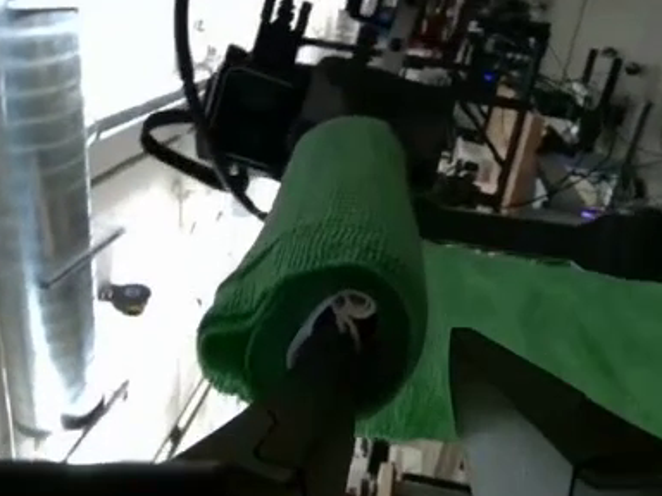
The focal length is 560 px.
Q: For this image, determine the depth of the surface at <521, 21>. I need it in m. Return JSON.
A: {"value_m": 1.920}
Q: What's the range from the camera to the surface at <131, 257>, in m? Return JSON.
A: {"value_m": 3.842}
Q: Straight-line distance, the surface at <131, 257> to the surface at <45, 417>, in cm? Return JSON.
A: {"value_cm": 116.5}
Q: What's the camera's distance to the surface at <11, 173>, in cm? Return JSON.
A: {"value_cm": 248.0}
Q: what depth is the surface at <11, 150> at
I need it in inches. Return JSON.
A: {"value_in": 96.0}
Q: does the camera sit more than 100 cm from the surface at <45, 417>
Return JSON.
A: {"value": true}
